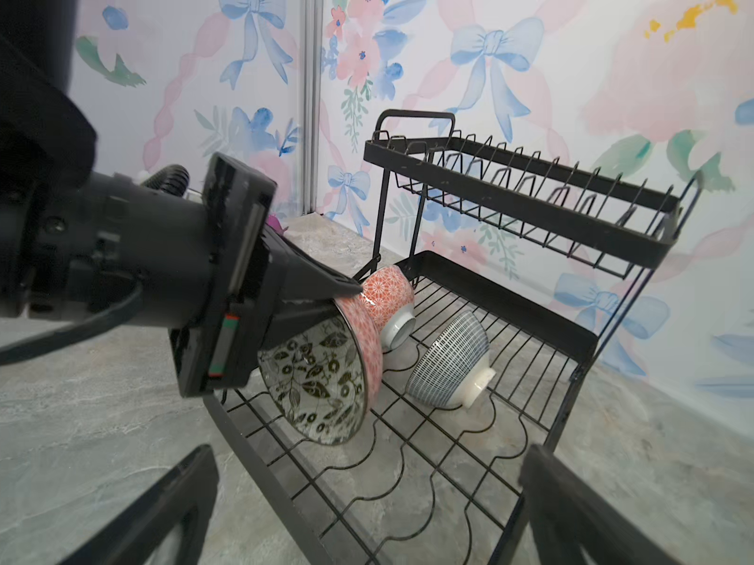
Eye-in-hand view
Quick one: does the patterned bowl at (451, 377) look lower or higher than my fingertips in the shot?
higher

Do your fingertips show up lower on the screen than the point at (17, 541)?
no

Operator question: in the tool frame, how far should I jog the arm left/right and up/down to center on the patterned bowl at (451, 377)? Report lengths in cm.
7.5 centimeters to the right, then 13.2 centimeters down

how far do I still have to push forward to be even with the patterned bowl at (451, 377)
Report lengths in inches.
about 7.1 inches

